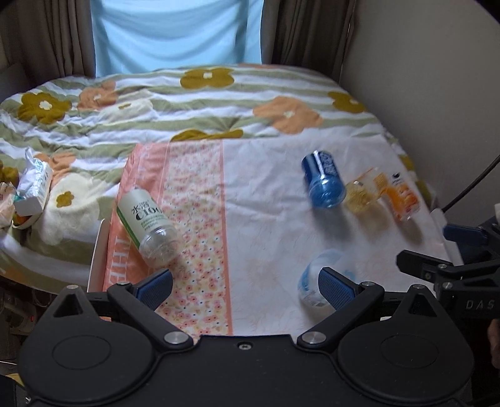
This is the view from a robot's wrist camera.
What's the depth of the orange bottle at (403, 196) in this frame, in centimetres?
In this image, the depth of the orange bottle at (403, 196) is roughly 36.2cm.
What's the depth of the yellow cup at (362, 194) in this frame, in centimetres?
In this image, the depth of the yellow cup at (362, 194) is roughly 35.9cm.
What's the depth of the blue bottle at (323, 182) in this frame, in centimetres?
In this image, the depth of the blue bottle at (323, 182) is roughly 35.2cm.
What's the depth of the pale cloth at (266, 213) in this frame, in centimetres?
In this image, the depth of the pale cloth at (266, 213) is roughly 37.8cm.
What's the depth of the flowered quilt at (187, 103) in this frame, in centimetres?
In this image, the depth of the flowered quilt at (187, 103) is roughly 86.1cm.
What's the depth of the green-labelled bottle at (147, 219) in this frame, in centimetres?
In this image, the depth of the green-labelled bottle at (147, 219) is roughly 28.7cm.
